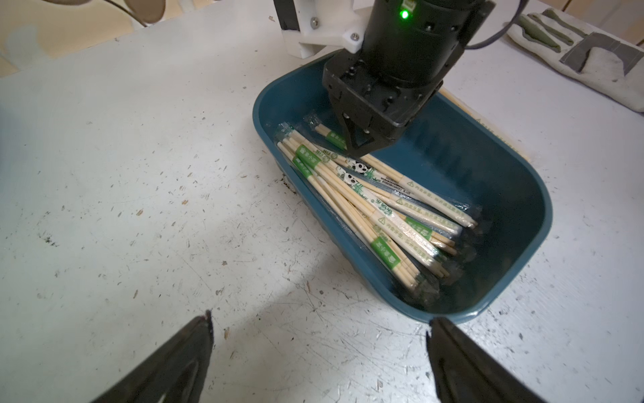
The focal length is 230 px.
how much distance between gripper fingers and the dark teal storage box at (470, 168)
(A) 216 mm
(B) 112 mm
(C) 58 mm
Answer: A
